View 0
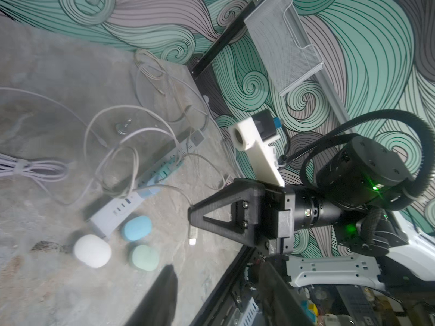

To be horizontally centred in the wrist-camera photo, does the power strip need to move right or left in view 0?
right
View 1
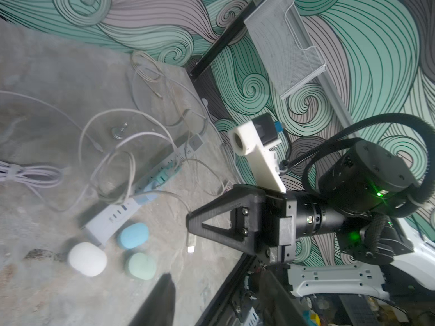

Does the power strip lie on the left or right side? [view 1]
left
